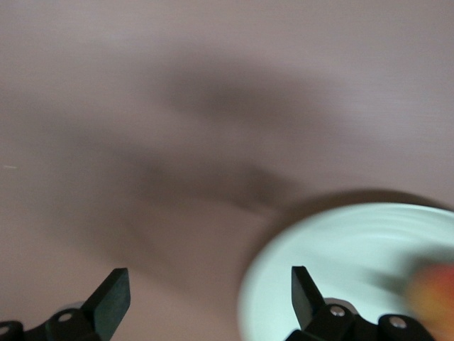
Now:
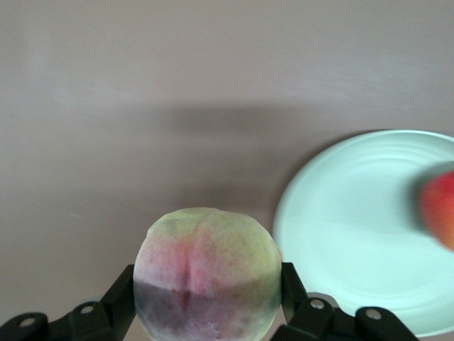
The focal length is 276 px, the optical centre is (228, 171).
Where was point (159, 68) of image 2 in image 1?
[164, 13]
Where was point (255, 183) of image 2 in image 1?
[241, 204]
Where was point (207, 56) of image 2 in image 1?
[234, 19]
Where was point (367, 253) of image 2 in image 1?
hidden
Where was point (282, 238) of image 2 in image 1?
[253, 281]
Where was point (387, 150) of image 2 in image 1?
[422, 224]
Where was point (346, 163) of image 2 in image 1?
[364, 222]
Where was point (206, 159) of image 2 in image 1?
[190, 154]
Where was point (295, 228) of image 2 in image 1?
[272, 274]
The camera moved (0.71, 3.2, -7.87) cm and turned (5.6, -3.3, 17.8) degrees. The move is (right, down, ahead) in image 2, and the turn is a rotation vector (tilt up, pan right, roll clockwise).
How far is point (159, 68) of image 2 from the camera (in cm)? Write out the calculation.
In image 1: (164, 13)
Lens distortion: small
With the camera's turn undone = (164, 13) rotated by (-5.6, 3.3, -17.8) degrees = (144, 71)
Disparity in x = 144 - 159 = -15 px
Pixels from centre = 144 - 228 = -84 px
Depth = (focal length * move right - pixels from centre * move ahead) / disparity = (276 * 0.71 - (-84) * (-7.87)) / (-15) = (195.96 - 661.08) / (-15) = -465.12 / (-15) = 31.0 cm
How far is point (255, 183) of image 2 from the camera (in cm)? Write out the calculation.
In image 1: (241, 204)
Lens distortion: small
With the camera's turn undone = (241, 204) rotated by (-5.6, 3.3, -17.8) degrees = (271, 223)
Disparity in y = 223 - 183 = 40 px
Pixels from centre = 223 - 171 = 52 px
Depth = (focal length * move down - pixels from centre * move ahead) / disparity = (276 * 3.2 - 52 * (-7.87)) / 40 = (883.2 - (-409.24)) / 40 = 1292.44 / 40 = 32.3 cm
